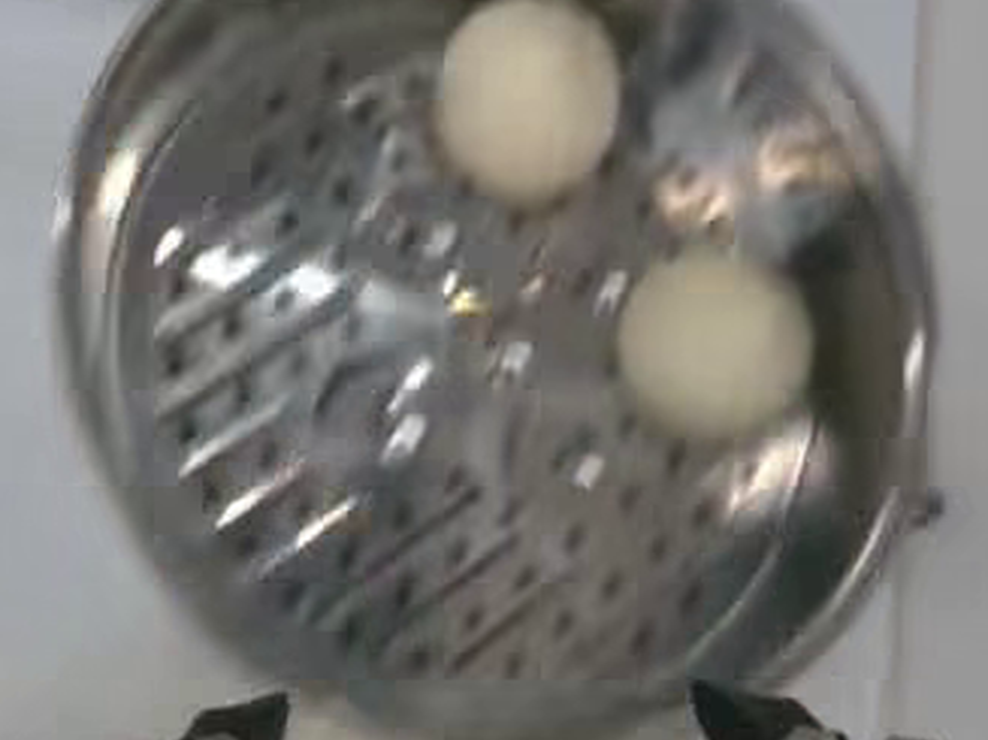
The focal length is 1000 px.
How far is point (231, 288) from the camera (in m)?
0.37
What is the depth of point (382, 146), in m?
0.39
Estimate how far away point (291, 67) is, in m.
0.39
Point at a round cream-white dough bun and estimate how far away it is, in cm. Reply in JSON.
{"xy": [527, 77], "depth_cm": 36.1}
